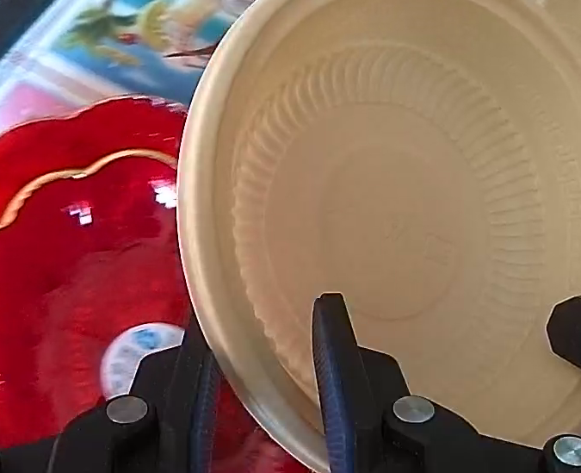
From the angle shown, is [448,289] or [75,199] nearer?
[448,289]

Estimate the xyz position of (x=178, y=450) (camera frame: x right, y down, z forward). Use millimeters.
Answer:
(-17, 33, 77)

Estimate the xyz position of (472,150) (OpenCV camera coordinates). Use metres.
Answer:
(0.061, -0.028, 0.170)

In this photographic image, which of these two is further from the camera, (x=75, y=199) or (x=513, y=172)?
(x=75, y=199)

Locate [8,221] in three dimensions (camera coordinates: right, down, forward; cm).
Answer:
(-10.7, -0.4, 18.2)

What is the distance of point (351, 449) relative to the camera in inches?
3.03

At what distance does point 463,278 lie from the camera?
0.17m

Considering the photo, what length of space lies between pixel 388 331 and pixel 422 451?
0.283 feet

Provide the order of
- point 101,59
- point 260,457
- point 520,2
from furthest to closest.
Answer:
point 101,59 > point 260,457 > point 520,2

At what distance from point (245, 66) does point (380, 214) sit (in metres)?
0.07

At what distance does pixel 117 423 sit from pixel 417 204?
11.9 centimetres

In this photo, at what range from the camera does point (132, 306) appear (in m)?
0.21

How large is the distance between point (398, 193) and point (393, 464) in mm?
103

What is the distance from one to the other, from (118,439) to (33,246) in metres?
0.14

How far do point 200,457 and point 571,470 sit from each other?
0.06 metres

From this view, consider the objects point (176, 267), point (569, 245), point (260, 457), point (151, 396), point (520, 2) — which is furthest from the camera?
point (176, 267)

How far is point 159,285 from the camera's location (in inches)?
8.42

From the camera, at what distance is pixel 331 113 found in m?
0.15

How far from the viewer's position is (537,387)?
0.15m

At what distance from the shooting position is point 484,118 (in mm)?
166

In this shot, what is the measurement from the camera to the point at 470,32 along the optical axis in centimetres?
14.8

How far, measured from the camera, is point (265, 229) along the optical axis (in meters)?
0.14

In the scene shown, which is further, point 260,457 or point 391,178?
point 260,457
